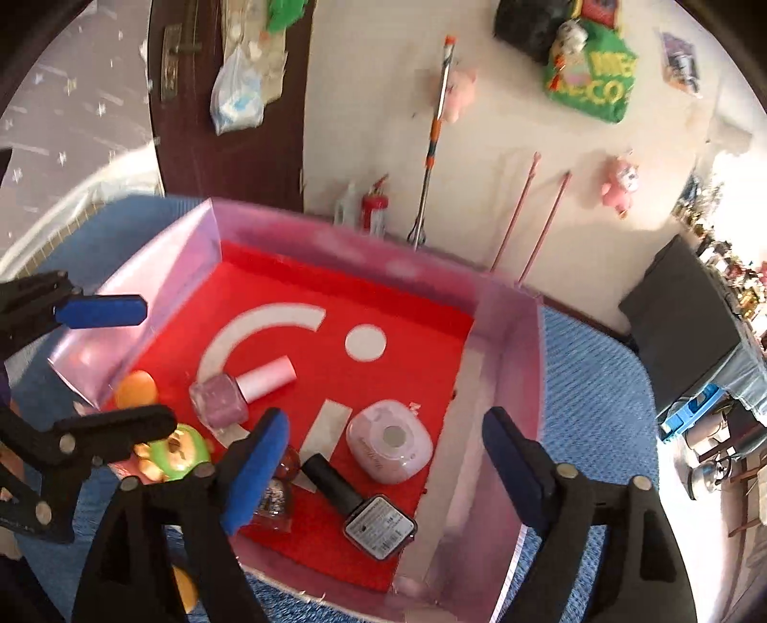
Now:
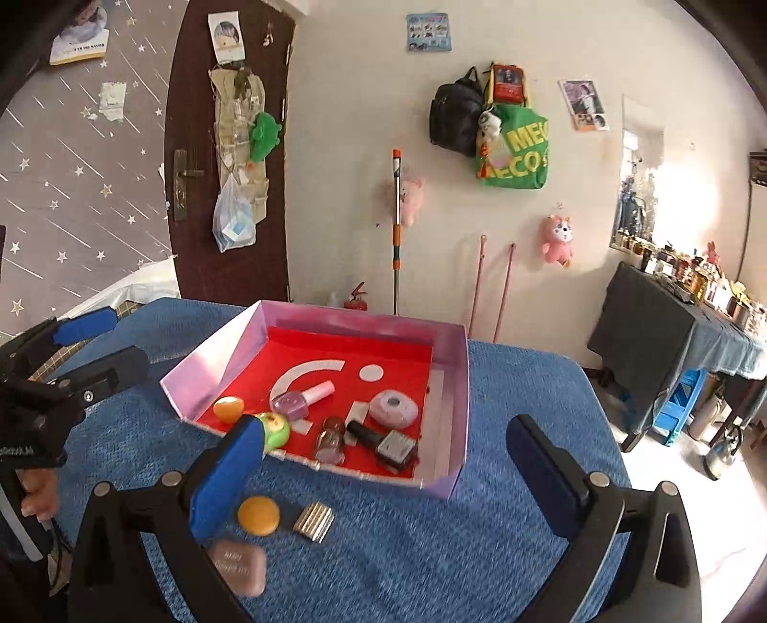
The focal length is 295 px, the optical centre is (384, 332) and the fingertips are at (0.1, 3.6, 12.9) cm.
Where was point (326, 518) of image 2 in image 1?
out of view
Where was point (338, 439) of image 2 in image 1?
[283, 493]
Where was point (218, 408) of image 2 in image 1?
[122, 393]
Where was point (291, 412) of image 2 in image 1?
[217, 418]
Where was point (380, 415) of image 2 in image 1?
[364, 459]
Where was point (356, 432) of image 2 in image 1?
[318, 479]
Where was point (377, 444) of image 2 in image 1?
[348, 517]
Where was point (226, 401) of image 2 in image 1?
[135, 380]
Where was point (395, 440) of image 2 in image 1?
[380, 516]
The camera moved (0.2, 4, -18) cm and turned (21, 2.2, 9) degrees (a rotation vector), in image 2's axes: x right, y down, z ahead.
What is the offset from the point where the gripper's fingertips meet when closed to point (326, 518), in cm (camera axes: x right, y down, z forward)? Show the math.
In image 1: out of view, so can't triangulate
Depth ≈ 19.9 cm
Right of the camera ≈ -4.7 cm
Down from the camera ≈ 15.0 cm
From the fingertips = (right, down, depth) - fingertips = (-4.7, 15.0, 19.9) - (0.1, 3.6, 12.9) = (-4.8, 11.4, 7.0) cm
Would closing now pinch that exact spot? no
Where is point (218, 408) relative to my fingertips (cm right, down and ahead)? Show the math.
In image 1: (122, 393)
Lens distortion: too large to triangulate
Depth ≈ 29.4 cm
Right of the camera ≈ -19.1 cm
Down from the camera ≈ 8.7 cm
From the fingertips = (right, down, depth) - fingertips = (-19.1, 8.7, 29.4) - (0.1, 3.6, 12.9) = (-19.2, 5.1, 16.5) cm
Would closing now pinch that exact spot? no
